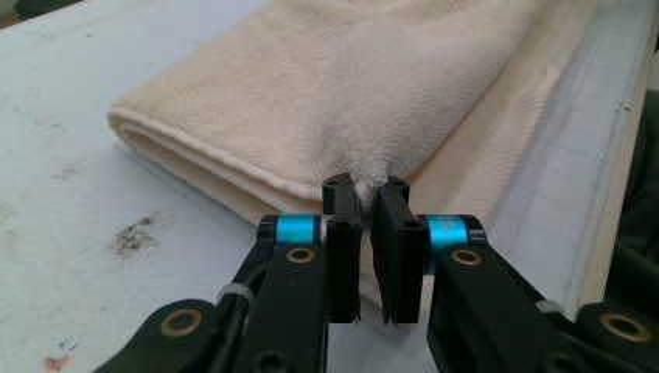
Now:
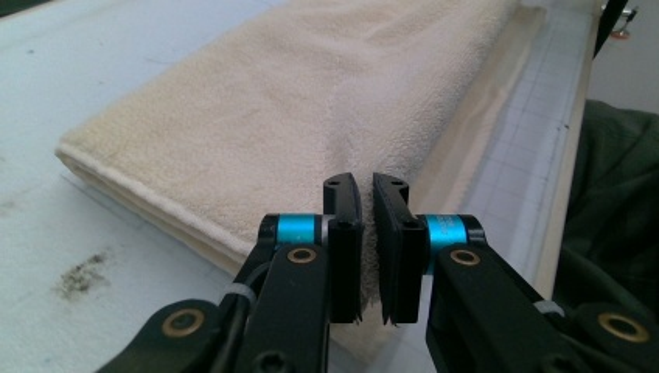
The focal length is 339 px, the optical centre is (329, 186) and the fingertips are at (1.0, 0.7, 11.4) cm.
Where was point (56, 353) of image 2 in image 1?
[111, 303]
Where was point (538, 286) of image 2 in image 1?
[591, 273]
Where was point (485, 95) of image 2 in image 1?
[536, 73]
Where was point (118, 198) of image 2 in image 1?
[165, 162]
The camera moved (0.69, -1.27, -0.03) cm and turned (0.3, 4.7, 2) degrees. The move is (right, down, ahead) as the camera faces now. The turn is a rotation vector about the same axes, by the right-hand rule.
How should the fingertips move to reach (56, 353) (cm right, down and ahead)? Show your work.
Same point in image 1: (111, 303)
Lens distortion: small
Without the rotation = (111, 303) rotated by (-0.3, -4.7, -2) degrees = (74, 320)
Shift in y = 320 - 353 = -33 px
Pixels from centre = 320 - 186 = 134 px
Depth = (focal length * move down - pixels from centre * move ahead) / shift = (339 * (-1.27) - 134 * (-0.03)) / (-33) = (-430.53 - (-4.02)) / (-33) = -426.51 / (-33) = 12.9 cm
Right of the camera = (x - centre x) * depth / focal length = (56 - 329) * 12.9 / 339 = -10.4 cm
Down from the camera = (y - centre y) * depth / focal length = (353 - 186) * 12.9 / 339 = 6.4 cm
From the fingertips = (right, down, depth) - fingertips = (-10.4, 6.4, 12.9) - (1.0, 0.7, 11.4) = (-11.4, 5.7, 1.5) cm
Would the fingertips close on that exact spot? no
